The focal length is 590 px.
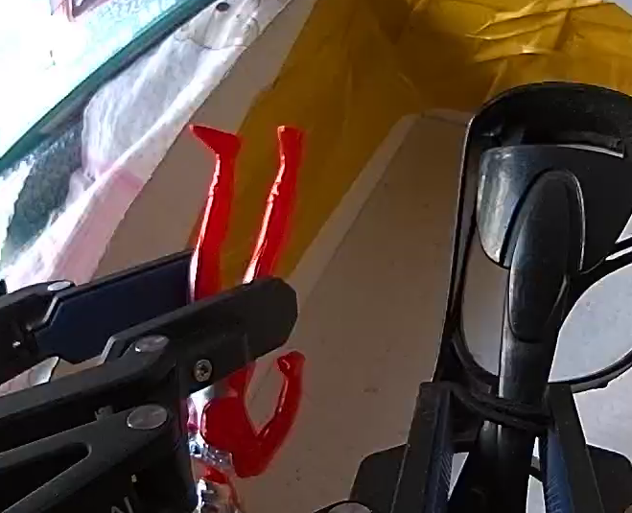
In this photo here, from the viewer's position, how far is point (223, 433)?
153mm

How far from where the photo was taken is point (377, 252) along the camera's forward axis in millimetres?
297

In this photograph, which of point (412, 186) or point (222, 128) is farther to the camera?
point (412, 186)

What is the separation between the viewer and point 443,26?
243 millimetres

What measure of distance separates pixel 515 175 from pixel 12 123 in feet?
1.559

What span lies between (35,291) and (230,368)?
62mm

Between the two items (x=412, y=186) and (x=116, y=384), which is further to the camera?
(x=412, y=186)

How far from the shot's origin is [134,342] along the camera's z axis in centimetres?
11.9

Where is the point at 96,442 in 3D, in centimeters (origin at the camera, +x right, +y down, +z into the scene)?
(-3.6, 2.8, 8.5)

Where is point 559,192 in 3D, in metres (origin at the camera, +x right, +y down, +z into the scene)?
(0.048, -0.013, 0.109)

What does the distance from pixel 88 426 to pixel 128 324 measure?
0.072 meters

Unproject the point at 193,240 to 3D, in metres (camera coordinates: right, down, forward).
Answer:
(-0.052, -0.007, 0.244)

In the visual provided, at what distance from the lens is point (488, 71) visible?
0.254m

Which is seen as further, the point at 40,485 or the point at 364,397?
the point at 364,397

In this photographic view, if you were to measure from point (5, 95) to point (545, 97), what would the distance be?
0.502 metres

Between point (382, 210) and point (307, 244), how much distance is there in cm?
4.3

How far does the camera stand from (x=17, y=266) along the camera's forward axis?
1.338 feet

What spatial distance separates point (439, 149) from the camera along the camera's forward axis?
306mm

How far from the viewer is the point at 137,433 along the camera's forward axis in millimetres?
88

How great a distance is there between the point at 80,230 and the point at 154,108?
103mm

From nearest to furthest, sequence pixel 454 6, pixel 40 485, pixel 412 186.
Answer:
pixel 40 485
pixel 454 6
pixel 412 186

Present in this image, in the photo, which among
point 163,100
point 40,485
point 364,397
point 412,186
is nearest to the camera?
point 40,485

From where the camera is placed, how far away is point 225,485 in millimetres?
161
